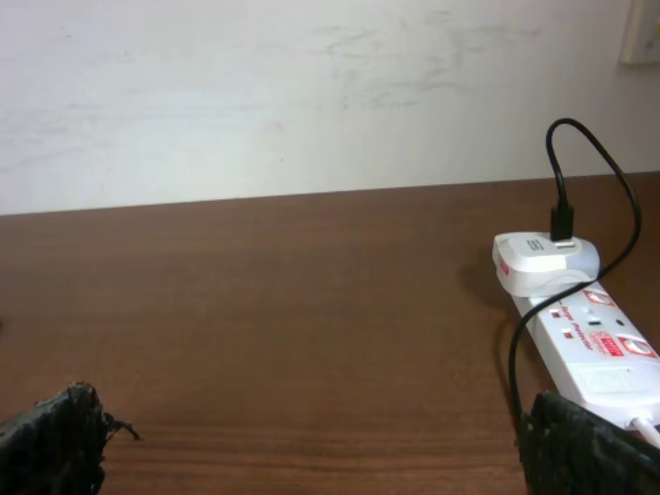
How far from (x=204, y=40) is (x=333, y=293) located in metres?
0.35

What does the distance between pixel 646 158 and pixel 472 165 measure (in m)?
0.23

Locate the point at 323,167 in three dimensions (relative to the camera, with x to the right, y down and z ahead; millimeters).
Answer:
(-9, -110, 610)

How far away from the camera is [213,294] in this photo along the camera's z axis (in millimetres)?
432

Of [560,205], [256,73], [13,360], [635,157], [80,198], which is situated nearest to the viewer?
[560,205]

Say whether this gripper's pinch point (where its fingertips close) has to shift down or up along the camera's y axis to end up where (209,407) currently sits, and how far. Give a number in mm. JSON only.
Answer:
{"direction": "down", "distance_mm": 78}

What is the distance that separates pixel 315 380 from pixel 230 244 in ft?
0.80

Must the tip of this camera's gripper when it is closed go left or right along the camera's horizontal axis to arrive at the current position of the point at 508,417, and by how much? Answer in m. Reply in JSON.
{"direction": "right", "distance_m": 0.116}

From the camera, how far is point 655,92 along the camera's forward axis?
554 mm

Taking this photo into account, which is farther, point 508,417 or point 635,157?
point 635,157

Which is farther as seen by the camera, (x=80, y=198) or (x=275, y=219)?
(x=80, y=198)

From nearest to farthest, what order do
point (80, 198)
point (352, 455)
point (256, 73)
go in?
point (352, 455) < point (256, 73) < point (80, 198)

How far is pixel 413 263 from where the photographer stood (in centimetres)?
45.4

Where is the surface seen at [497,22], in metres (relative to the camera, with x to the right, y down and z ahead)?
(0.193, -0.261, 0.518)

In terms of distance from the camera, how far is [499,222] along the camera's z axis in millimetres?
516

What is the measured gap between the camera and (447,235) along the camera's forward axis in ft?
1.63

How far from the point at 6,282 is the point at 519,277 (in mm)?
523

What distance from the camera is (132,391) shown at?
32.9 centimetres

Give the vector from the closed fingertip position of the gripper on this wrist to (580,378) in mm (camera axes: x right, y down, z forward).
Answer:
(157, 46, 182)

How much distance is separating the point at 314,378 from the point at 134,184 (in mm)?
445

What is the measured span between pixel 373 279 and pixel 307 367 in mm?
127

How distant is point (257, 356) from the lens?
1.154ft

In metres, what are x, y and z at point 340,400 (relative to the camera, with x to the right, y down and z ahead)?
(0.007, 0.105, 0.307)

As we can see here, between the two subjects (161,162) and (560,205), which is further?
(161,162)

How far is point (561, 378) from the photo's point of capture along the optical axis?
292 mm

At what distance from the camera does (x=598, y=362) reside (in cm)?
28.6

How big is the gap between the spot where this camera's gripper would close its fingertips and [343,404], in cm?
22.2
